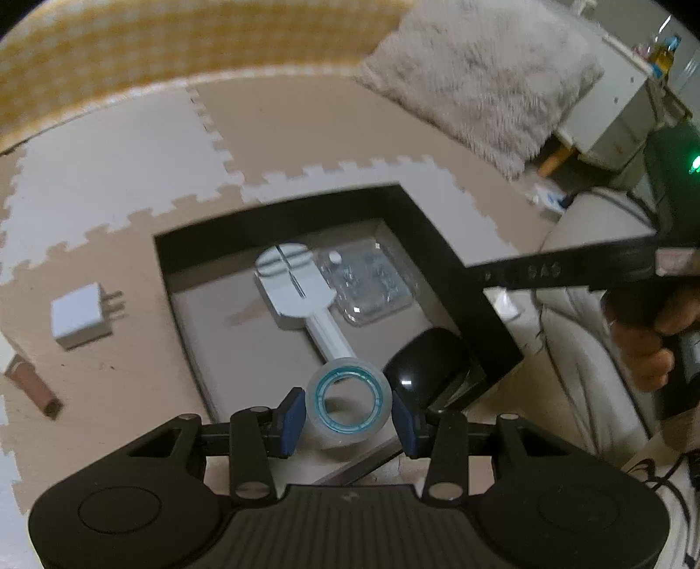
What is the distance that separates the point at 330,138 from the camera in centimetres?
38.8

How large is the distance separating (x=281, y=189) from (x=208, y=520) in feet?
1.057

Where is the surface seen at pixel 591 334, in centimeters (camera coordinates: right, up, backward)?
(27.1, -1.6, -29.2)

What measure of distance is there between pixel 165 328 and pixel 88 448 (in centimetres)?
11.1

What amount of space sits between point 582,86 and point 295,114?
20.93 inches

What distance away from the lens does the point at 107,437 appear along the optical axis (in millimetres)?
169

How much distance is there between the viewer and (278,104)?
40.4 centimetres

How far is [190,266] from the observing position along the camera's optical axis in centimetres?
21.6

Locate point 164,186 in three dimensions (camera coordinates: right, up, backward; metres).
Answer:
(-0.190, 0.138, -0.279)

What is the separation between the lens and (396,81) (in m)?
0.473

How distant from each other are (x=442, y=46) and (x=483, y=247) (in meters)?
0.379

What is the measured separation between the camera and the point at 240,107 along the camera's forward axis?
378 millimetres

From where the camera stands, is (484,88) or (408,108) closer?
(484,88)

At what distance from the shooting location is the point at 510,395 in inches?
10.97

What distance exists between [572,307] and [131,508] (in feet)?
1.274

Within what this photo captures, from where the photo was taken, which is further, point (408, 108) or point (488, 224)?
point (408, 108)

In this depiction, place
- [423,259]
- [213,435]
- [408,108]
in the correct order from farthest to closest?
[408,108]
[423,259]
[213,435]

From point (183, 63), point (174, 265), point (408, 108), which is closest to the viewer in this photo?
point (174, 265)

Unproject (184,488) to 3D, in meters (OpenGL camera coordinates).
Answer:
(-0.035, -0.036, -0.057)

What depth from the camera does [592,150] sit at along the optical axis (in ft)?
1.489

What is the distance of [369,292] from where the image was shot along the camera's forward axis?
0.902ft

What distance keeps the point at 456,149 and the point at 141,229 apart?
0.489 m
